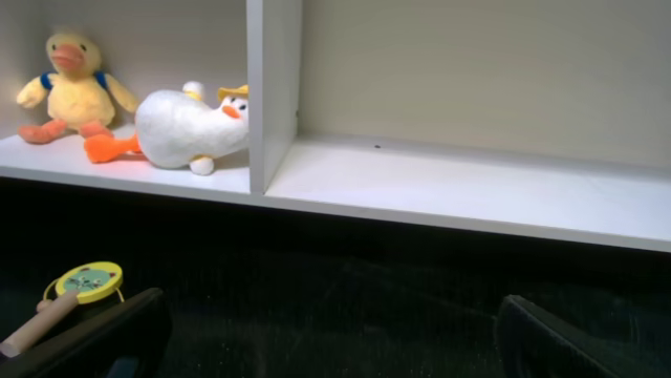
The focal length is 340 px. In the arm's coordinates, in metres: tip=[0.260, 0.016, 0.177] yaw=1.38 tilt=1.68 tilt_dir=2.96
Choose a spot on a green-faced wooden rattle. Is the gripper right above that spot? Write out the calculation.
Green-faced wooden rattle: at (73, 294)
Where the gripper would land: below the image
Gap right in the image ≈ -0.218 m
Gap up in the image ≈ 0.122 m
Image right, in the arm's axes = (cos(yaw), sin(yaw)) = (cos(1.38), sin(1.38)) = (0.190, 0.982)
Image up, in the arm's axes = (-sin(yaw), cos(yaw)) = (-0.982, 0.190)
Move = gap right * image right + gap up * image up = -0.218 * (0.190, 0.982) + 0.122 * (-0.982, 0.190) = (-0.161, -0.191) m
Goal = tip + move = (0.260, 0.016) + (-0.161, -0.191) = (0.099, -0.175) m
Length of the move = sqrt((-0.161)^2 + (-0.191)^2) = 0.250 m
Lined up (within 0.02 m)? 0.250 >= 0.02, so no
